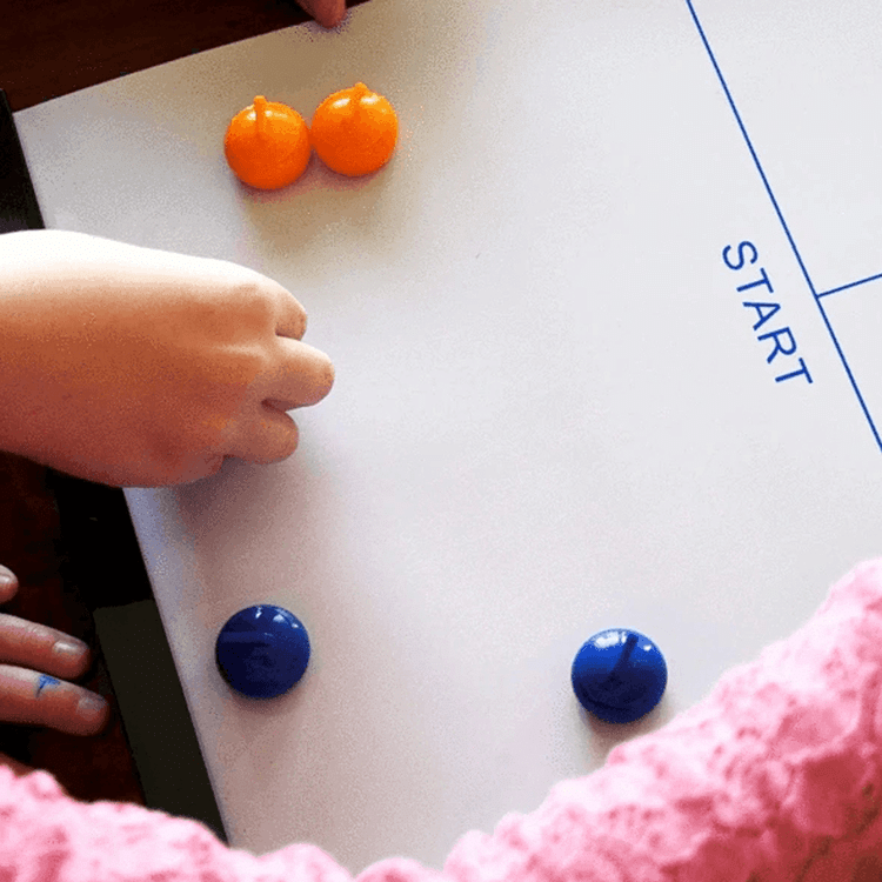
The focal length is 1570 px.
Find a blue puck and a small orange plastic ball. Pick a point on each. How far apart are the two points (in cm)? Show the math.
Blue puck: at (262, 650), depth ≈ 42.7 cm
Small orange plastic ball: at (355, 131), depth ≈ 46.4 cm
Offset in the image plane ≈ 15.0 cm
Depth offset = 46.4 - 42.7 = 3.7 cm
Total distance = sqrt(offset in the image plane^2 + depth offset^2) = sqrt(15.0^2 + 3.7^2) = 15.4 cm
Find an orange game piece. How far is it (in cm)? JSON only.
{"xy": [267, 145], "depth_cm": 46.3}
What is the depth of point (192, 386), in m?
0.429
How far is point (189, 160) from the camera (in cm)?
47.4
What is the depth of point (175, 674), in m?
0.436
